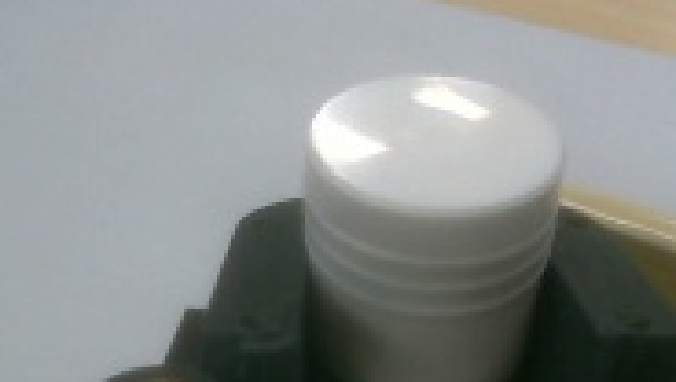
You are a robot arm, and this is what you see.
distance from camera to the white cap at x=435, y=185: 7.7 cm
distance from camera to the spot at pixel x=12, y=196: 31.7 cm
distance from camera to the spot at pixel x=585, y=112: 29.0 cm
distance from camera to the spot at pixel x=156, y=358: 25.3 cm
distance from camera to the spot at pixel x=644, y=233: 11.8 cm
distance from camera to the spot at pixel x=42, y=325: 27.1 cm
